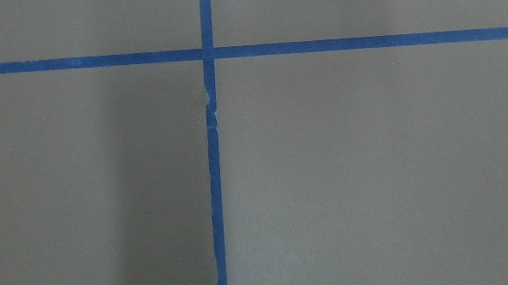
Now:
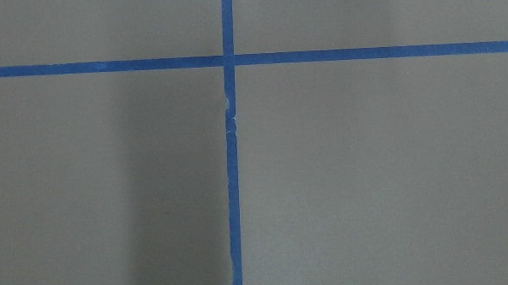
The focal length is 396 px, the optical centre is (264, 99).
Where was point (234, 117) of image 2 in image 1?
[215, 112]
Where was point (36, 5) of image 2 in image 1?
[8, 0]
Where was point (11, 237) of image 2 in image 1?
out of view
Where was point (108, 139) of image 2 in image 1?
[86, 137]
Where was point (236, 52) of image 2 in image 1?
[215, 45]
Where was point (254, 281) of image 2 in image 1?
[239, 279]
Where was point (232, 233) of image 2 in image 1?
[215, 231]
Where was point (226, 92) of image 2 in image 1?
[206, 86]
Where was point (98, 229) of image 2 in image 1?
[78, 230]
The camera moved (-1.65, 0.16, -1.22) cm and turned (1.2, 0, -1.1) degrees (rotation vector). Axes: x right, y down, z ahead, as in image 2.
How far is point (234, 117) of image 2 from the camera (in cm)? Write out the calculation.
Same point in image 1: (215, 112)
Lens distortion: small
With the camera's turn undone = (215, 112) rotated by (-1.2, 0, 1.1) degrees = (215, 119)
Disparity in x = 215 - 234 = -19 px
Pixels from centre = 215 - 264 = -49 px
Depth = (focal length × move right - pixels from centre × move ahead) / disparity = (396 × (-1.65) - (-49) × (-1.22)) / (-19) = (-653.4 - 59.78) / (-19) = -713.18 / (-19) = 37.5 cm
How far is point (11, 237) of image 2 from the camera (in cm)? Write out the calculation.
Same point in image 1: out of view, so can't triangulate
Depth ≈ 37.1 cm
